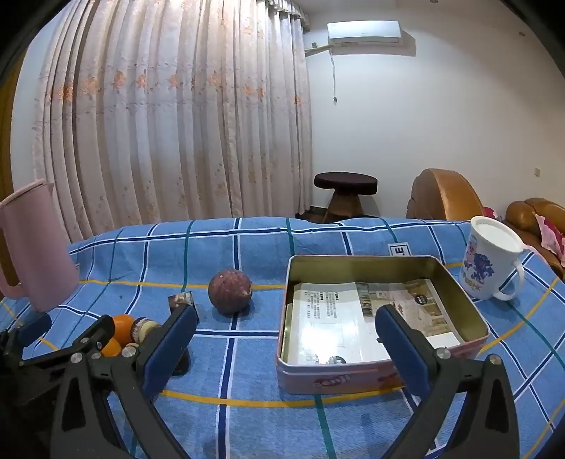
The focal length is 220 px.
Does the camera see point 329,134 from a shorter distance than point 338,404? -> Nope
In this image, which is closer: point 413,191 or point 377,192? -> point 413,191
Say the depth of point 172,204. Answer in m. Just the number. -> 1.10
I'm checking: point 283,190 further than 1.5 m from the camera? -> Yep
what is distance of point 276,269 to the camera
Answer in m. Just the number. -> 0.29
How far would I have to move to get from point 283,190 to point 338,404 in a straight line, in m? Just the number. -> 2.02
Distance of point 329,134 relative to point 172,204, in m? Just the number. -> 1.88
